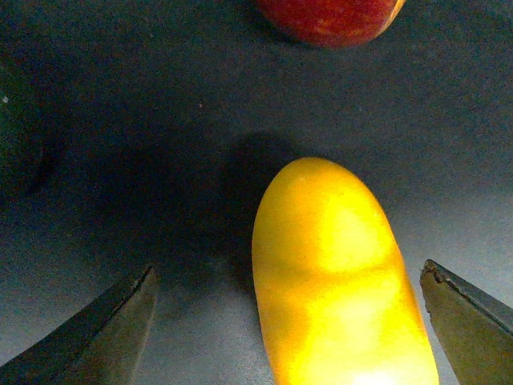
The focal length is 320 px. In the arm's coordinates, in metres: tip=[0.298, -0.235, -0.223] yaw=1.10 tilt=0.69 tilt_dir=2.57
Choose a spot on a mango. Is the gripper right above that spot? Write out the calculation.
Mango: pixel (337, 281)
Where the gripper would land: (280, 267)
Gap right in the picture ≈ 0.017 m
Gap up in the picture ≈ -0.004 m
Picture right, in the arm's axes = (cos(yaw), sin(yaw)) = (cos(1.10), sin(1.10)) = (0.454, 0.891)
Picture up, in the arm's axes = (-sin(yaw), cos(yaw)) = (-0.891, 0.454)
Move = gap right × picture right + gap up × picture up = 0.017 × (0.454, 0.891) + (-0.004) × (-0.891, 0.454) = (0.011, 0.013) m
Target = tip + move = (0.298, -0.235) + (0.011, 0.013) = (0.309, -0.222) m
Distance to move = √(0.011² + 0.013²) = 0.017 m
Lined up (within 0.02 m)? 0.017 < 0.02, so yes
